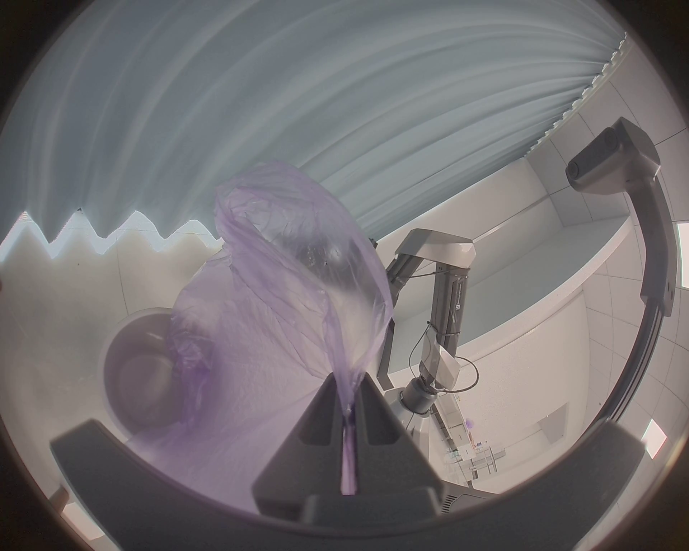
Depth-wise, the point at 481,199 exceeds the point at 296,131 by 1.26 metres.
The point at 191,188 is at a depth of 0.35 metres.
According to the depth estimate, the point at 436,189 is 1.32 metres from the camera.
